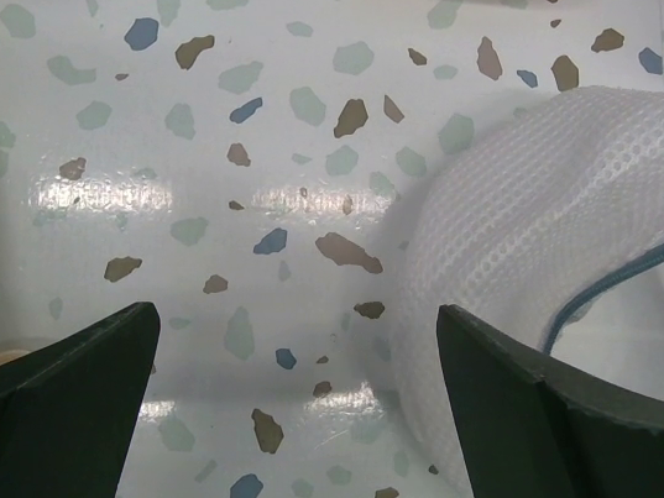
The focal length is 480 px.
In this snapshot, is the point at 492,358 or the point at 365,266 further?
the point at 365,266

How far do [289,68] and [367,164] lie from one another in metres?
0.054

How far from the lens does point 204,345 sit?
19.7cm

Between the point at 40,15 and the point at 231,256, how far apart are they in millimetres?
126

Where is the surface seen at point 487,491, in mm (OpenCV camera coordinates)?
(35, 54, 108)

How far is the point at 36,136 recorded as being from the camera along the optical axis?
7.43 inches

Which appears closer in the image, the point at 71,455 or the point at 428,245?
the point at 71,455

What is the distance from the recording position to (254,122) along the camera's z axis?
0.672 feet

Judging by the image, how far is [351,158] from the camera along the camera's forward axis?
0.212m

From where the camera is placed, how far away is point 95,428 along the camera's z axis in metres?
0.107

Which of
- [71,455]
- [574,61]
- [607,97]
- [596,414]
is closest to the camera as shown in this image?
[596,414]

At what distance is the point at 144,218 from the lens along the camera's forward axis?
0.195m

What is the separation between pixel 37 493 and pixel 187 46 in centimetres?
17.4

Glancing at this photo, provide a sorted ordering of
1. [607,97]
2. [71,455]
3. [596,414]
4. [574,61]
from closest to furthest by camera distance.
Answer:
[596,414]
[71,455]
[607,97]
[574,61]

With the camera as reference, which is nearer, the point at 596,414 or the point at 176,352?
the point at 596,414

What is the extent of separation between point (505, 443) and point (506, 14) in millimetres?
206

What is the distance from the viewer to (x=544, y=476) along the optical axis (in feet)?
0.268

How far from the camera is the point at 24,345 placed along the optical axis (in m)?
0.185

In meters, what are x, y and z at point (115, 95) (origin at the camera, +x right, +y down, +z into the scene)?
(-0.090, -0.063, 0.195)

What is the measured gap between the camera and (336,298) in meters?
0.208

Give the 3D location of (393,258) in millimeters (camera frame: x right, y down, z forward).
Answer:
(27, 4, 213)

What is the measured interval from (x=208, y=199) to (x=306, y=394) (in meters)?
0.092
